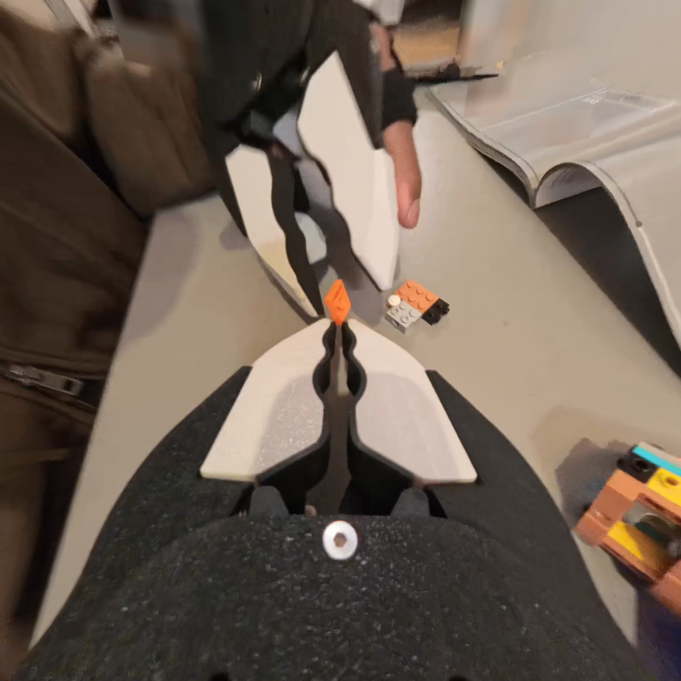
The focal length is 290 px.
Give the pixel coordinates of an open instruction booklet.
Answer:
[589,147]

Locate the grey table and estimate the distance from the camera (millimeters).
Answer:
[497,368], 166 millimeters

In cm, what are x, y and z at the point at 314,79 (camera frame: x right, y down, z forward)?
(-1.1, -10.8, 11.8)

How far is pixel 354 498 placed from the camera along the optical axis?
14.8cm

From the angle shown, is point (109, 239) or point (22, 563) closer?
point (22, 563)

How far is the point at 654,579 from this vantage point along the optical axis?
105 millimetres

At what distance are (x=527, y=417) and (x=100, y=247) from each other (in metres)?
0.324

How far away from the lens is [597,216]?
200 mm

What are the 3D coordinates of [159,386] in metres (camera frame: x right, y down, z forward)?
(-0.125, 0.032, 0.197)

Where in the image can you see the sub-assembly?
(416, 305)

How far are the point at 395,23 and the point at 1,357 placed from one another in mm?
523

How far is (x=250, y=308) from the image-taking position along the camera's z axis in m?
0.213

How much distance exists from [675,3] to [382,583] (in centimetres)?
57.9

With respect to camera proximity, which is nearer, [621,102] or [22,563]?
[22,563]

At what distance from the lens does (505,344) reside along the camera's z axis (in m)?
0.171

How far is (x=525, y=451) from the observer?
14.5 cm

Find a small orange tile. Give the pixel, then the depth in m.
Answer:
[337,301], 0.139 m

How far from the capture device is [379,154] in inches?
4.49

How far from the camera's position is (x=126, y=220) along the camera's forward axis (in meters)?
0.261

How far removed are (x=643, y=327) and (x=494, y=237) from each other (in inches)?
3.96

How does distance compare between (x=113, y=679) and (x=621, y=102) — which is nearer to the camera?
(x=113, y=679)
